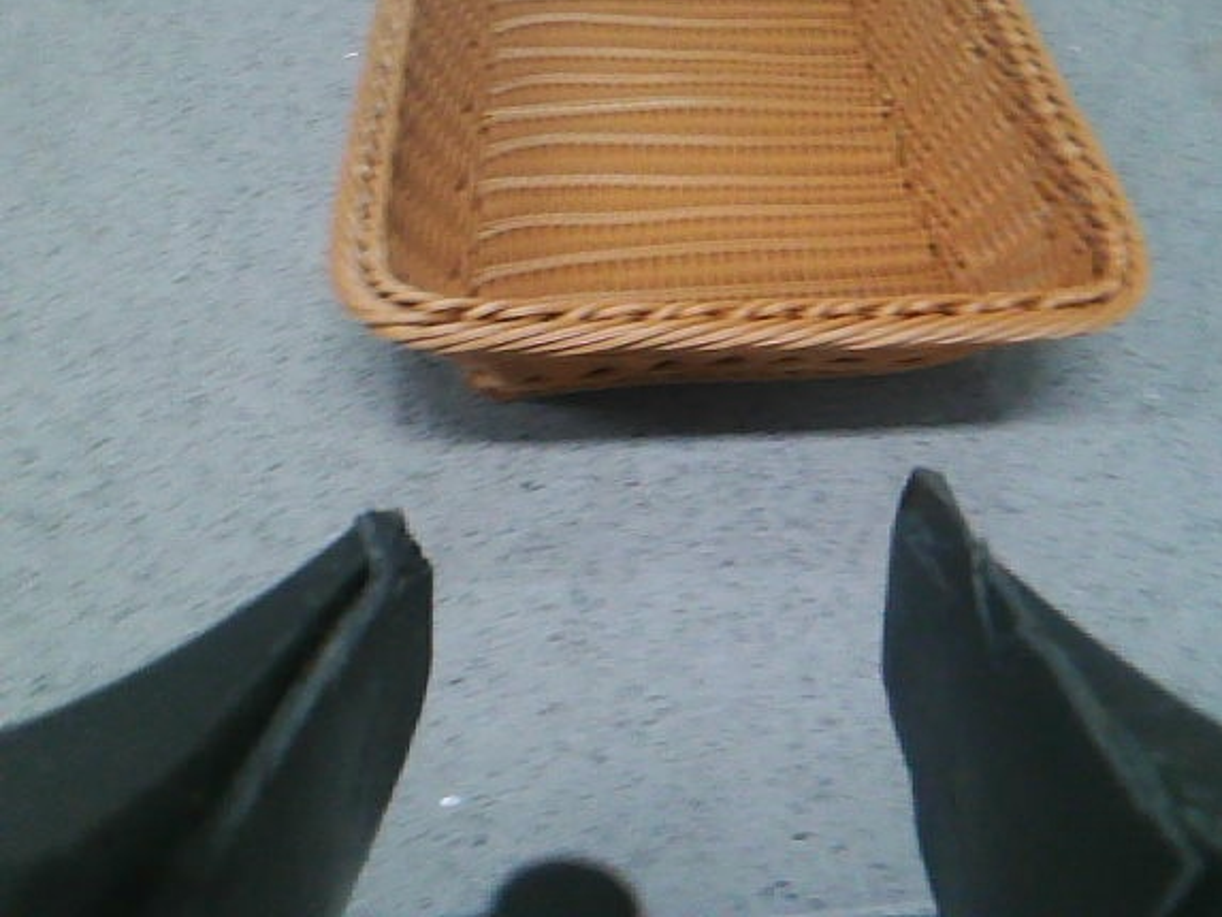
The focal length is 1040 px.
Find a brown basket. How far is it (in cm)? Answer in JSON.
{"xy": [679, 137], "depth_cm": 42.6}
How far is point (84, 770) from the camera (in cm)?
6.6
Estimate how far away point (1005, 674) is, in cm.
8.9
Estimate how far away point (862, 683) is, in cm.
29.3
